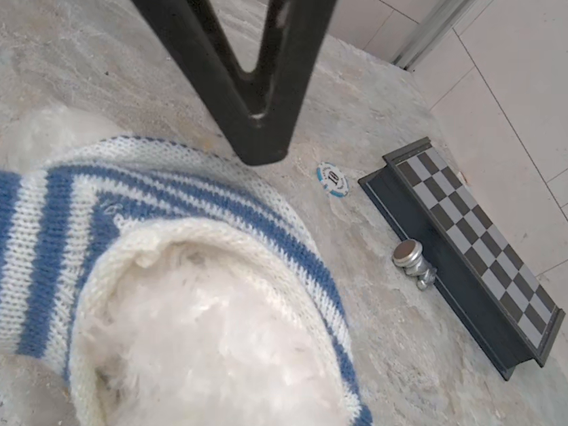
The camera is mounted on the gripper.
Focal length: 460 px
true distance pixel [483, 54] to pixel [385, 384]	55.6 cm
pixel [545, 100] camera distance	68.5 cm
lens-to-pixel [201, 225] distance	12.6 cm
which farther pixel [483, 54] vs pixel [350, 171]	pixel [483, 54]
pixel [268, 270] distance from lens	13.7 cm
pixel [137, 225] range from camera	12.4 cm
